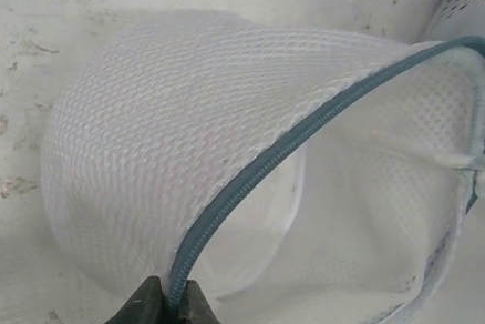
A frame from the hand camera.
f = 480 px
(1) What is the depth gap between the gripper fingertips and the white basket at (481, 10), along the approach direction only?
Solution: ~25.3 cm.
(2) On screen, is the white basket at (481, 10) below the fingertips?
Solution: No.
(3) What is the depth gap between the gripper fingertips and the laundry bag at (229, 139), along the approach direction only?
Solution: ~2.4 cm.
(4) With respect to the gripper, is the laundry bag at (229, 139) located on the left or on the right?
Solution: Right.
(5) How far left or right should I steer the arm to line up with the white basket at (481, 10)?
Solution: Right by 20.7 cm.
